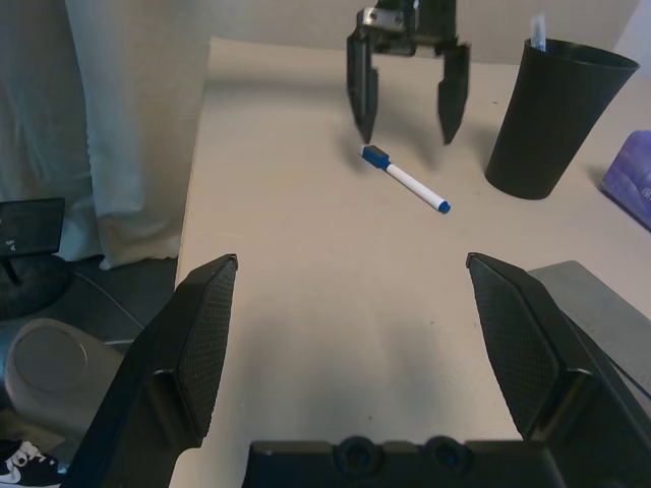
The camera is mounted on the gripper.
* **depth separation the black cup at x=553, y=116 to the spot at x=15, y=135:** 57.6 cm
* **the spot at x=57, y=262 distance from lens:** 102.0 cm
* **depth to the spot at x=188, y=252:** 26.2 cm
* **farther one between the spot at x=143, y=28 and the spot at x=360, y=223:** the spot at x=143, y=28
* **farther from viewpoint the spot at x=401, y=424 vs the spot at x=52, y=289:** the spot at x=52, y=289
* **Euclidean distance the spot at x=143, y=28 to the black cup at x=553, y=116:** 81.4 cm
